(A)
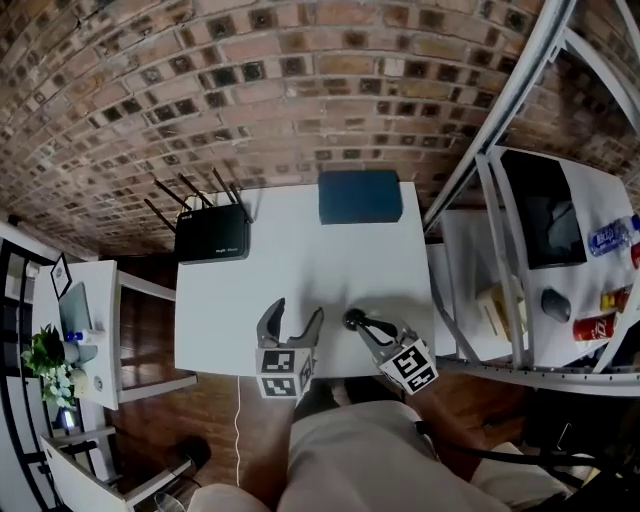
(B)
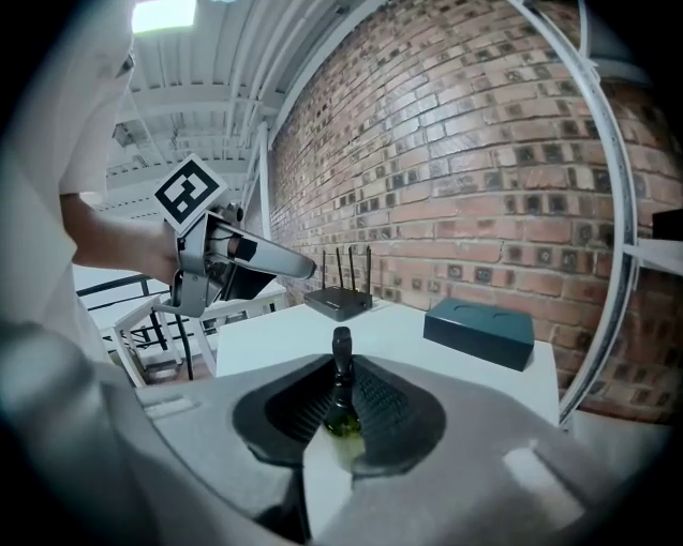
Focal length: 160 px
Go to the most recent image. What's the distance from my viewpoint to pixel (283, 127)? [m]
1.297 m
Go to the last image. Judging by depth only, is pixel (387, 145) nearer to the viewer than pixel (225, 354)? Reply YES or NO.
NO
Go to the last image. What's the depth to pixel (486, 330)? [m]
0.247 m
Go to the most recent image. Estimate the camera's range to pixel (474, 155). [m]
0.298 m
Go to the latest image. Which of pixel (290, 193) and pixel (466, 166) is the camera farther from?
pixel (290, 193)
